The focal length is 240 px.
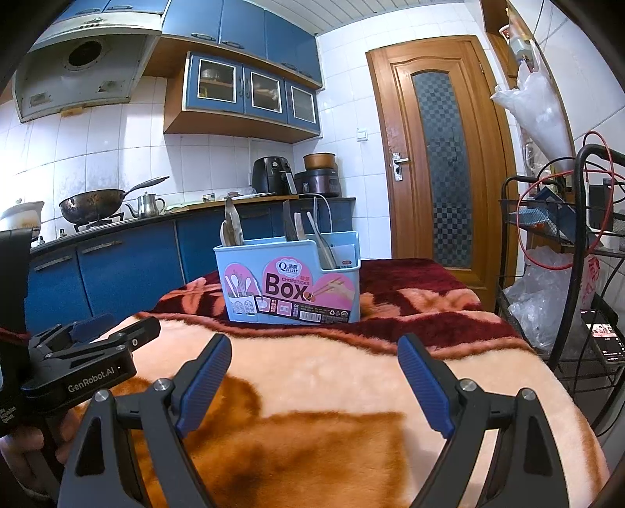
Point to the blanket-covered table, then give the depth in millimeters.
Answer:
(351, 375), 189 millimeters

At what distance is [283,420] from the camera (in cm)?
14.6

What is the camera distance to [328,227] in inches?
56.84

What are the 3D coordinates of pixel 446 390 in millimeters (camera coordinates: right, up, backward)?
(47, -42, -67)

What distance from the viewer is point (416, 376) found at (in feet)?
0.290

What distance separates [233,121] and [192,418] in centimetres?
146.8

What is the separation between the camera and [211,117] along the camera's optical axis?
3.266 ft

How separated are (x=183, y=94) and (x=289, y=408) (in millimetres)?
1314

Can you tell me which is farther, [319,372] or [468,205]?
[468,205]

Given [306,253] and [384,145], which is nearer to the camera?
[306,253]

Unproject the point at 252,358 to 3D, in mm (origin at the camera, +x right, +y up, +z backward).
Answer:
(-62, -88, -228)

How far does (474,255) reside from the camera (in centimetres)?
121.0

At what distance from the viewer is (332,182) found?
60.70 inches

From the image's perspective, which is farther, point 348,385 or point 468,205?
point 468,205

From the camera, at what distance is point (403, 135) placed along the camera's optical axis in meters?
1.221

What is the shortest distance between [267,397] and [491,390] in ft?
0.597

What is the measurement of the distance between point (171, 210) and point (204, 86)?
69.0cm

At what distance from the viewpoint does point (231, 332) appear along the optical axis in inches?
11.00
